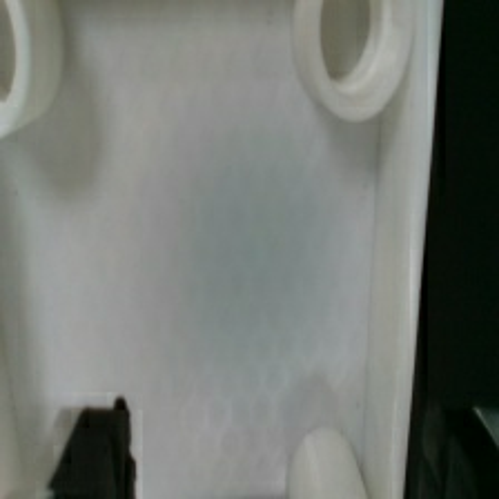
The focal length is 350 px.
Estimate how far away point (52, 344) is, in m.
0.143
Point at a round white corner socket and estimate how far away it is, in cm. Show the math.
Location: (36, 32)
Edge pixels: (14, 69), (61, 69)
Apparent size = 61 - 14 = 47 px
Physical size: about 1.6 cm
Distance = focal length * physical size / apparent size = 350 * 1.6 / 47 = 11.9 cm
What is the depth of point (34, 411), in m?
0.148
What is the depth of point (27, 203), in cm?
13.3
